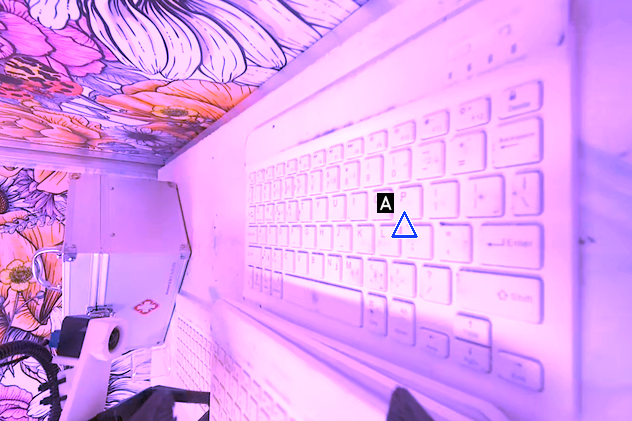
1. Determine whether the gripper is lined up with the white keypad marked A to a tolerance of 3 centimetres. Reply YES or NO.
NO
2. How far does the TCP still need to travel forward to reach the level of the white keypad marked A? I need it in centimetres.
about 8.6 centimetres
